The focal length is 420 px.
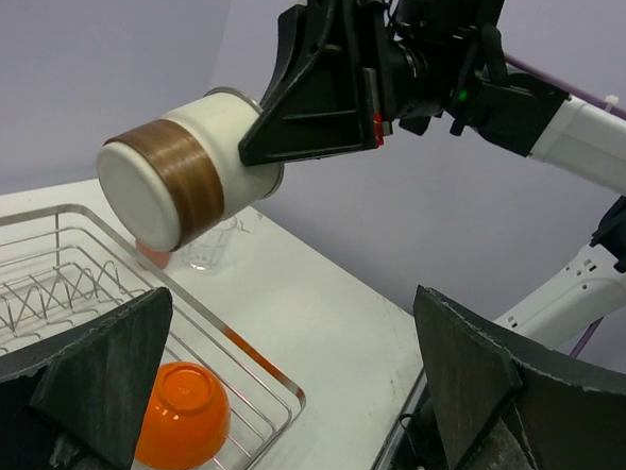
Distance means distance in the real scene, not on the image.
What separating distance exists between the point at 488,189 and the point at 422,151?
5.50 inches

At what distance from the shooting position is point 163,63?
839mm

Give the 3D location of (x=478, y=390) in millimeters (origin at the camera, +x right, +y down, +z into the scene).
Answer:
(38, 36, 94)

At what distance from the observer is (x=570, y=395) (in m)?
0.062

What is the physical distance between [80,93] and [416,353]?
74.8cm

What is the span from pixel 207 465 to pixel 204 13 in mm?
826

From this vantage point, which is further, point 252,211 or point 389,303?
point 252,211

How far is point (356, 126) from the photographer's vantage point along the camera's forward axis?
0.260 m

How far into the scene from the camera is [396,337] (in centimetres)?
74.6

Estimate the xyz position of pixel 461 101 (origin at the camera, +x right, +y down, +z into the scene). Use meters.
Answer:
(0.114, -0.102, 0.319)

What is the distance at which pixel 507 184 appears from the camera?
73.4 cm

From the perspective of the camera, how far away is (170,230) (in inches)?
8.20

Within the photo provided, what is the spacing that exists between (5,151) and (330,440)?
674mm

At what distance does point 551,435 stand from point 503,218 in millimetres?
754

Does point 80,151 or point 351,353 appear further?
point 80,151

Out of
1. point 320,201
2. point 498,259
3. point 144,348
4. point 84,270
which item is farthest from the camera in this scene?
point 320,201

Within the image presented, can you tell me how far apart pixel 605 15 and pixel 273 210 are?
2.287ft

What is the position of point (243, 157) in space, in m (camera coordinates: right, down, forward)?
(-0.037, -0.041, 0.223)

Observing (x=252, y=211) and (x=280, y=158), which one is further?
(x=252, y=211)

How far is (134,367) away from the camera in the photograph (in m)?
0.116

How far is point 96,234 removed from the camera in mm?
671

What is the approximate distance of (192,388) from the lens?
41.5cm

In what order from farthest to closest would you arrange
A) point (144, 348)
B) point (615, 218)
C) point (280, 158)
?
point (615, 218) → point (280, 158) → point (144, 348)
